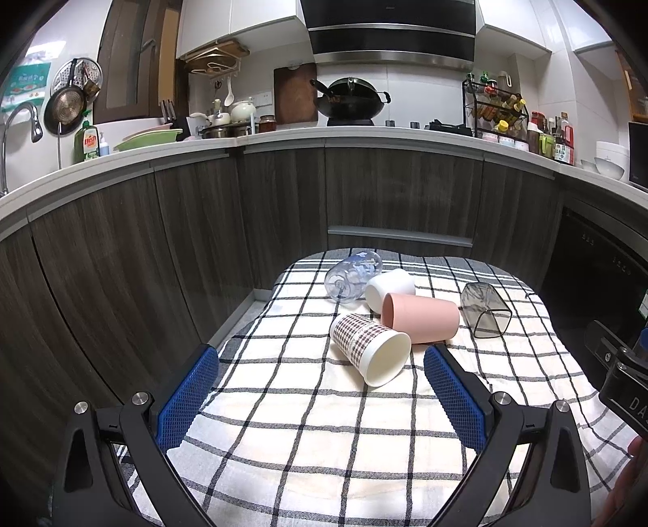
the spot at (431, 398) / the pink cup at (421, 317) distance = 10.4 cm
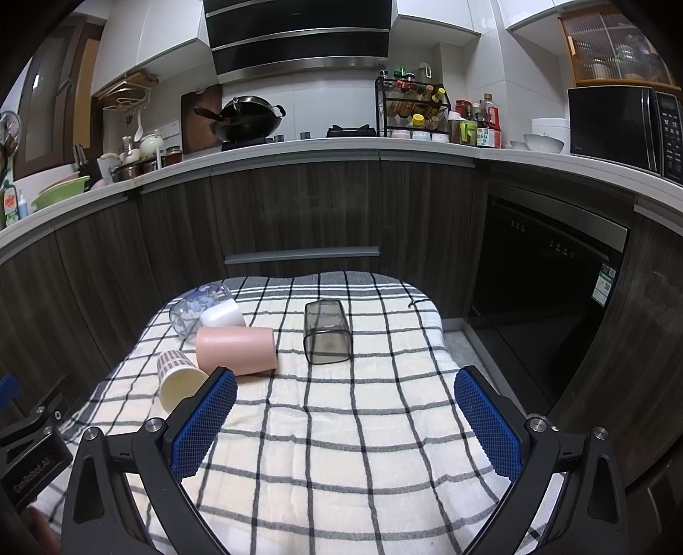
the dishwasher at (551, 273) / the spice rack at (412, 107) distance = 100.1 cm
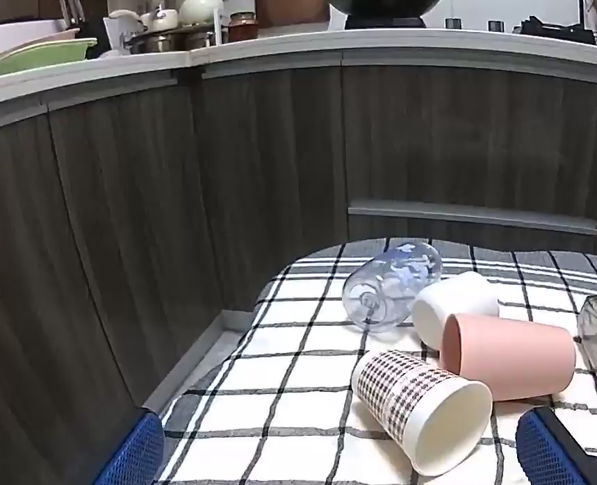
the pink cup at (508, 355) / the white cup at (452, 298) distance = 9.1 cm
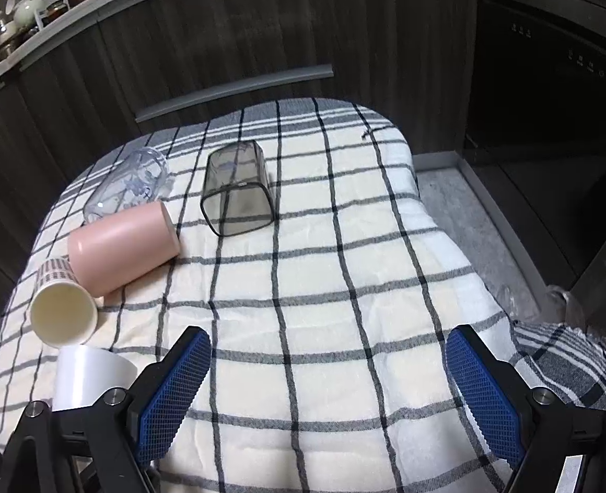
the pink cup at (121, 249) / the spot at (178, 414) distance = 22.7 cm
